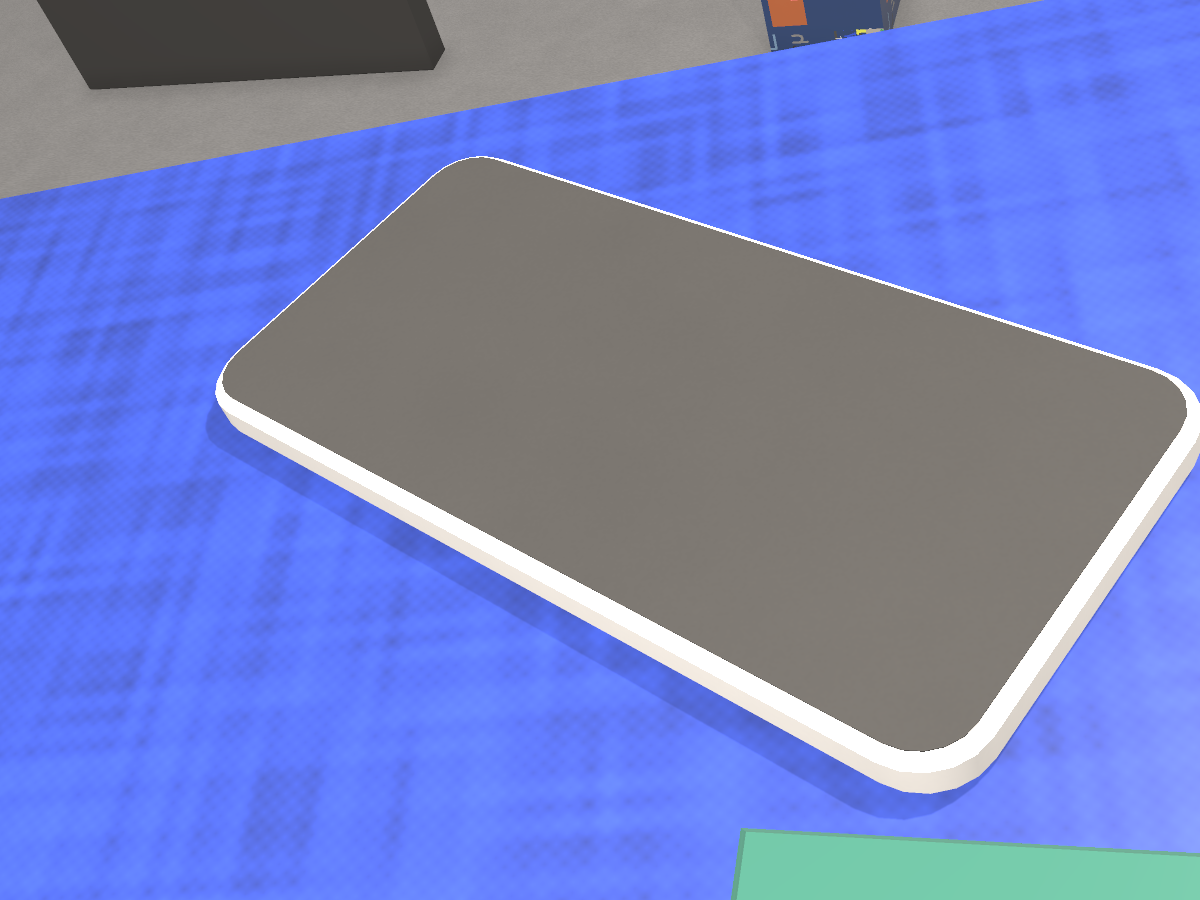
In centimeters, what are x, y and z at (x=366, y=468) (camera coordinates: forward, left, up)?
(23.6, 3.7, -0.3)

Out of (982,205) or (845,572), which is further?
(982,205)

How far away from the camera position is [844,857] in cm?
15.8

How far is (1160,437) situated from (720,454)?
61 mm

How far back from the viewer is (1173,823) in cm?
17.3

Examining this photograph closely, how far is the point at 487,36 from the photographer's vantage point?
2.046 meters

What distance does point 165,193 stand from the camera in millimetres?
322

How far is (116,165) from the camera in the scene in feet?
6.793

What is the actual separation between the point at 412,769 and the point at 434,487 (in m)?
0.045

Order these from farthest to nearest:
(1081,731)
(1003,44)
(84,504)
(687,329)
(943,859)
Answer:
(1003,44) → (84,504) → (687,329) → (1081,731) → (943,859)

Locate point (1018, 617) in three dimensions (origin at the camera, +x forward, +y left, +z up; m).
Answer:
(0.187, -0.053, -0.021)

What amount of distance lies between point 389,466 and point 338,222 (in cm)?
8.2

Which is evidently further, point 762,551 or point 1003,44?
point 1003,44

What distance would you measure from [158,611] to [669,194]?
118 millimetres

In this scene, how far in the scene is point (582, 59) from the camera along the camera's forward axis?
1.945 metres

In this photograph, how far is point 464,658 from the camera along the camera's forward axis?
216mm

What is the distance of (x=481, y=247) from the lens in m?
0.267
